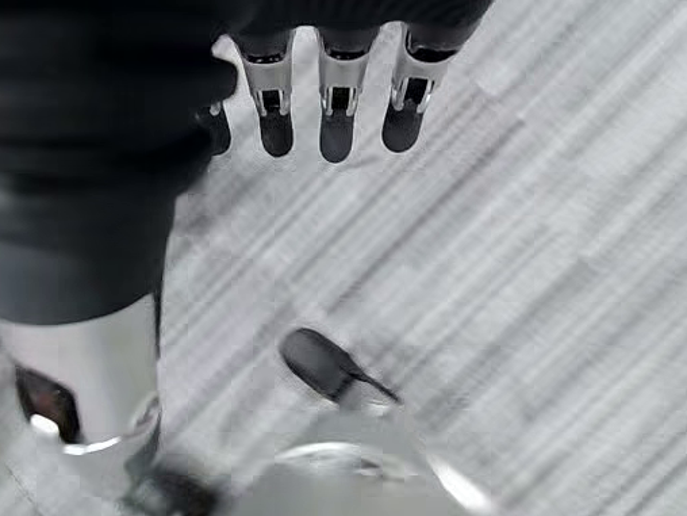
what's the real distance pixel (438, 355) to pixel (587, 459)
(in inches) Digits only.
9.3
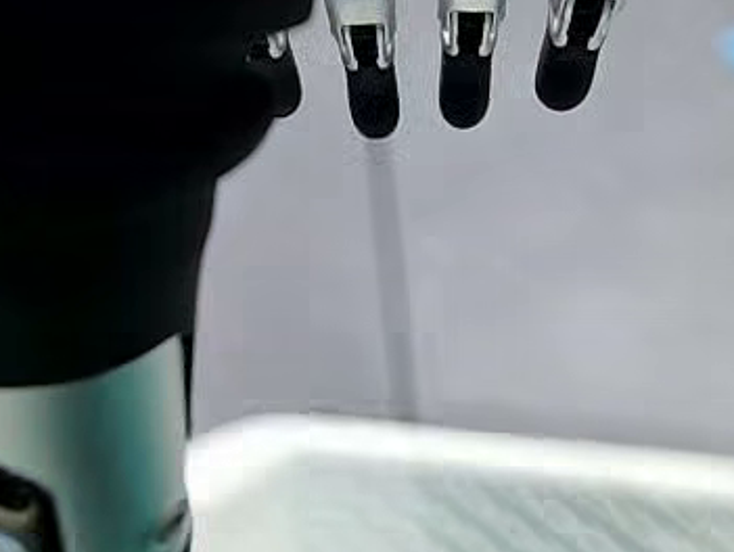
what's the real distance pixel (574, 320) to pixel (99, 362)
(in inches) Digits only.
19.0
